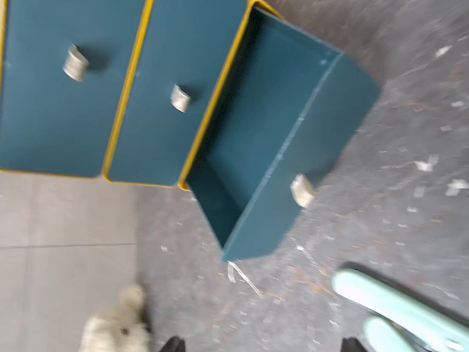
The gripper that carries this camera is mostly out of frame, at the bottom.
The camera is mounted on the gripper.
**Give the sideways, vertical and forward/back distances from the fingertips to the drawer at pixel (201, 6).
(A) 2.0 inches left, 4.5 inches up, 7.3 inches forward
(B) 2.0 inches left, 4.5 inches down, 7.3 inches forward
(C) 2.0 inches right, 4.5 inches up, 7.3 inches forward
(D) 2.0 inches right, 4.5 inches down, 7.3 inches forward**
(A) 2.0 inches left, 4.5 inches up, 7.3 inches forward

